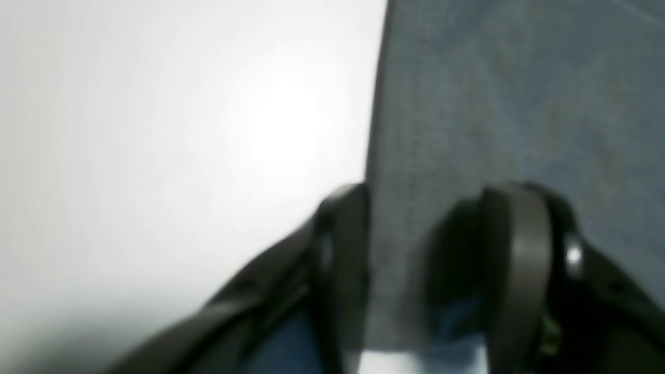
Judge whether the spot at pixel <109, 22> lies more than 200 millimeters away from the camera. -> no
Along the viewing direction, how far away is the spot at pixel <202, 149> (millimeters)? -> roughly 127 millimeters
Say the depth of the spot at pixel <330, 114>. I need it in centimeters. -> roughly 13.3 centimeters
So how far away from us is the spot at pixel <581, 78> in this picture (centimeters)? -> roughly 14.9 centimeters
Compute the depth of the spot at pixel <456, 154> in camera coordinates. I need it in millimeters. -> roughly 129 millimeters
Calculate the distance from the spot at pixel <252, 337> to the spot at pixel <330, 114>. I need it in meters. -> roughly 0.070 meters
